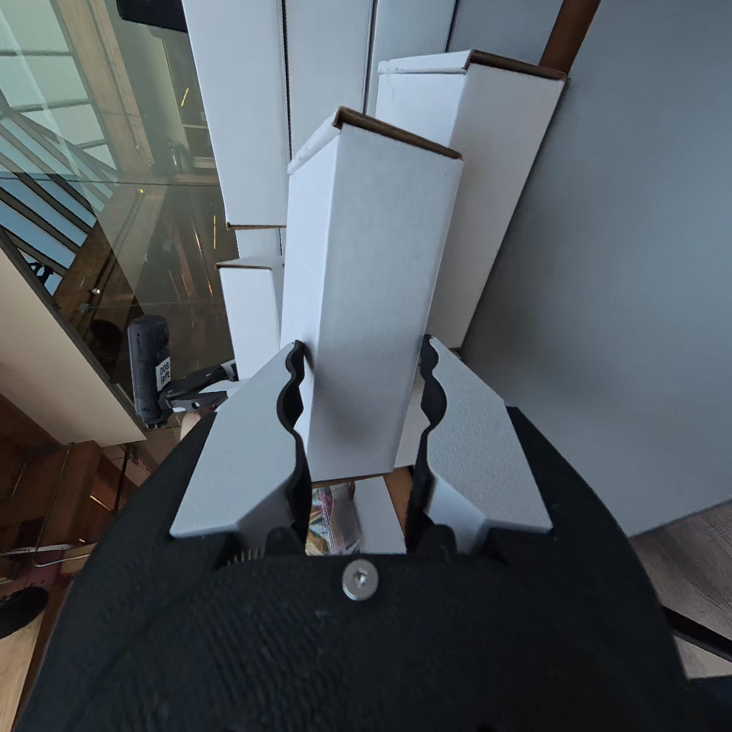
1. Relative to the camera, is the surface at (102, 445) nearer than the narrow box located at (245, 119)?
no
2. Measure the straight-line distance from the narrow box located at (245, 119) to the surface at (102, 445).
About 475.1 centimetres, straight-line.
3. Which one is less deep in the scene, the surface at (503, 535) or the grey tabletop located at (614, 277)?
Should be the surface at (503, 535).
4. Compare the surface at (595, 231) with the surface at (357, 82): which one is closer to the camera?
The surface at (595, 231) is closest.
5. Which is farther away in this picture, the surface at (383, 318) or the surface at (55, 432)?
I think the surface at (55, 432).
